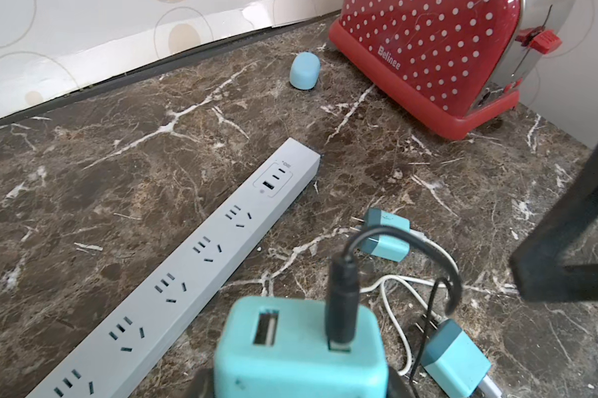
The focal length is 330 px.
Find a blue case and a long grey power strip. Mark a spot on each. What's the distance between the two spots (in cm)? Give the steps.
Blue case: pixel (304, 72), depth ≈ 47.6 cm
Long grey power strip: pixel (150, 307), depth ≈ 25.8 cm
Offset in the image plane ≈ 27.5 cm
Depth offset = 47.6 - 25.8 = 21.8 cm
Straight-line distance = √(offset in the image plane² + depth offset²) = √(27.5² + 21.8²) = 35.1 cm
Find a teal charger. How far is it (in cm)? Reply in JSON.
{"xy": [301, 379], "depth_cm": 7.3}
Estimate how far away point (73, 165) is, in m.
0.360
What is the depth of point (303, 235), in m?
0.351
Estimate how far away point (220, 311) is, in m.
0.296
